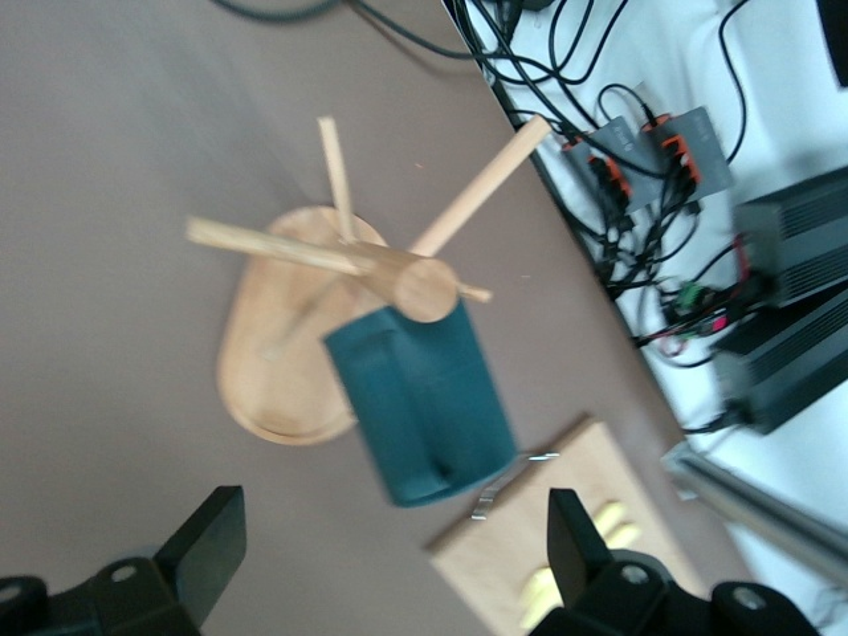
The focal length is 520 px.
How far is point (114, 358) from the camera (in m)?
0.423
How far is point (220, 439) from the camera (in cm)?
46.4
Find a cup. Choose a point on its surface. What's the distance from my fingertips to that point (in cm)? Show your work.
Where the fingertips would meet: pixel (396, 517), depth ≈ 16.4 cm
Cup: pixel (420, 398), depth ≈ 23.5 cm
Ahead = object depth - fingertip depth = 23.5 - 16.4 = 7.1 cm
Right of the fingertips ≈ 0.7 cm
Down from the fingertips ≈ -2.8 cm
Straight-line distance = √(ahead² + right² + down²) = √(7.1² + 0.7² + (-2.8)²) = 7.7 cm
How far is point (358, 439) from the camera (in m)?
0.505
